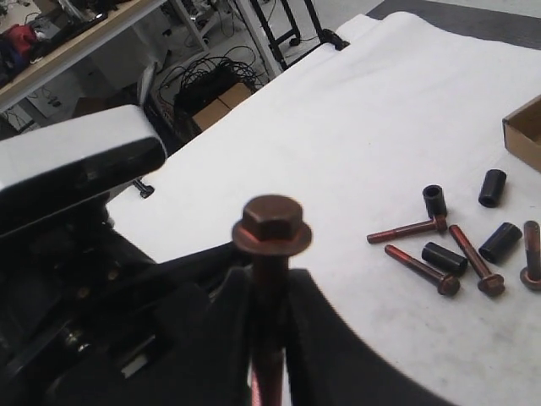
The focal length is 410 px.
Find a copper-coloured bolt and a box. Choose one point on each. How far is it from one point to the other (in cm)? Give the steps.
Copper-coloured bolt: at (448, 283), depth ~ 34.1 cm
Box: at (522, 123), depth ~ 40.2 cm
Difference in the image plane ~ 17.1 cm
Depth difference = 40.2 - 34.1 = 6.1 cm
Total distance = sqrt(difference in the image plane**2 + depth difference**2) = sqrt(17.1**2 + 6.1**2) = 18.2 cm
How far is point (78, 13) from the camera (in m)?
1.610
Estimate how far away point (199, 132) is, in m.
1.922
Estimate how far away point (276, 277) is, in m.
0.092
